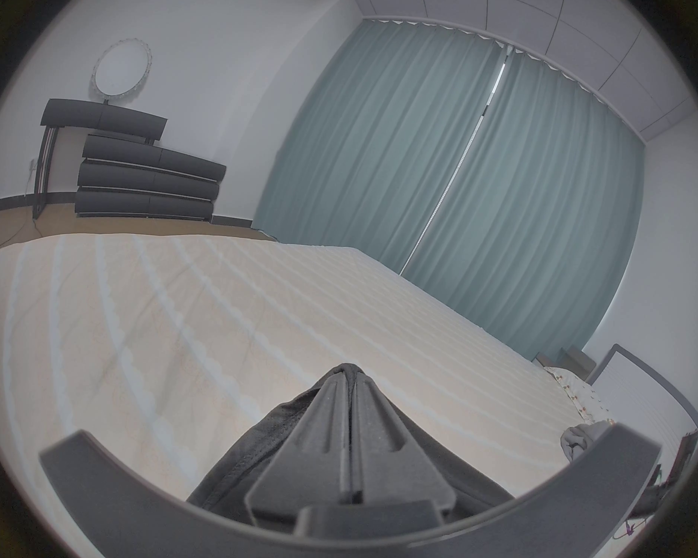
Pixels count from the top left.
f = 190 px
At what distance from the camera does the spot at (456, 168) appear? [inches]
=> About 45 in
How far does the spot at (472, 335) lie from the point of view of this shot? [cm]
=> About 73 cm
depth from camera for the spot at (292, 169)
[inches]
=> About 66 in
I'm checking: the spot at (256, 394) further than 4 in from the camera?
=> Yes
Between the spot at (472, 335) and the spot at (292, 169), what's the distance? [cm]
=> About 195 cm
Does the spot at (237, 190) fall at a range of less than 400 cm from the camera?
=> Yes
